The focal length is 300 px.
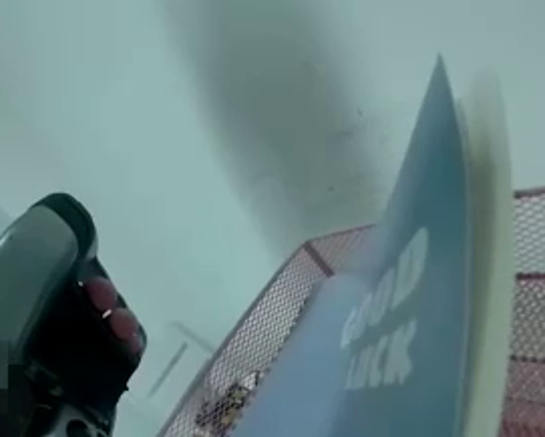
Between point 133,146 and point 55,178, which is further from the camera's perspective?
point 55,178

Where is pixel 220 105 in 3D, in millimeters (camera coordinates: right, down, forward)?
(-78, -168, 471)

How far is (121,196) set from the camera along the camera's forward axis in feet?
2.694

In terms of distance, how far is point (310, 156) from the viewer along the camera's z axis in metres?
0.434

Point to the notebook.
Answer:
[405, 333]

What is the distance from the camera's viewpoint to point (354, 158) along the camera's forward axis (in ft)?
1.295

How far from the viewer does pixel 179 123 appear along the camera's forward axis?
545 mm

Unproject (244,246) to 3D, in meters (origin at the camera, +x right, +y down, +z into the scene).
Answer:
(-0.061, 0.059, 0.660)

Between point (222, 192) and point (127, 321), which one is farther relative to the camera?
point (222, 192)

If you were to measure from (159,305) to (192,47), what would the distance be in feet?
2.608

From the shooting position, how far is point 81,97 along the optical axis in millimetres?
675

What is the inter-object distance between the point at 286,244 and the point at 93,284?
0.447 meters

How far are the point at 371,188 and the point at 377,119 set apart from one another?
9.4 centimetres

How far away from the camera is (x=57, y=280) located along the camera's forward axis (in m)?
0.101

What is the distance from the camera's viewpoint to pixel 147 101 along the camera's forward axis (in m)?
0.556

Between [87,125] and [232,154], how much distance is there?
462mm

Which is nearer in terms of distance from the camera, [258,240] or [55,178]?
[258,240]

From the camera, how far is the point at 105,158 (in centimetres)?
76.9
